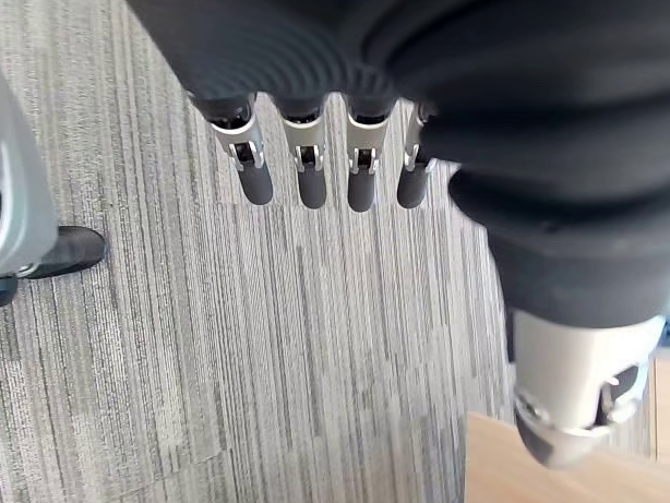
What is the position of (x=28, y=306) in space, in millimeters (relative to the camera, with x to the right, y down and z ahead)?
(-422, 76, 470)

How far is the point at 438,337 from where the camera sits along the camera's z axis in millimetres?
1065

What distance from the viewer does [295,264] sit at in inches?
28.90

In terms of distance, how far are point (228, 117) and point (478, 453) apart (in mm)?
1117

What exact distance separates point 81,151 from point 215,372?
0.42m

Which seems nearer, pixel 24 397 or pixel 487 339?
pixel 24 397

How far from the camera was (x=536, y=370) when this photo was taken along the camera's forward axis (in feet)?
0.24

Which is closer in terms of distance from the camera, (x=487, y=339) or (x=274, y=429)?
(x=274, y=429)

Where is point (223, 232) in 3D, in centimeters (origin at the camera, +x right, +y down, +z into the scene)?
(-21.1, -3.5, 63.8)

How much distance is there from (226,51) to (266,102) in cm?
71.5

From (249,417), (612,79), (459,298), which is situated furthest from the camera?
(459,298)

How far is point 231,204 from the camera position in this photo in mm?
653

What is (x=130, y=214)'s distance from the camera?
0.55 metres

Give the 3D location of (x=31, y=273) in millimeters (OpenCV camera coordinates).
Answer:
(-402, 29, 453)

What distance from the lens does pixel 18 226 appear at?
0.695 feet

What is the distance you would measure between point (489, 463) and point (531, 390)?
3.485 ft

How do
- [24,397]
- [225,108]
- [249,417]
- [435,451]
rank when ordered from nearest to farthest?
[225,108]
[24,397]
[249,417]
[435,451]

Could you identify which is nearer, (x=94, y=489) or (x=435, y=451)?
(x=94, y=489)

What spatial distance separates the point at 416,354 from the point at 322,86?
100.9 centimetres

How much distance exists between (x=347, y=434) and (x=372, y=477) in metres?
0.16

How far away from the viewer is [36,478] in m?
0.46

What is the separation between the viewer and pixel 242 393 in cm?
64.1

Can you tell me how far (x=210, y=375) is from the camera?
0.61 metres
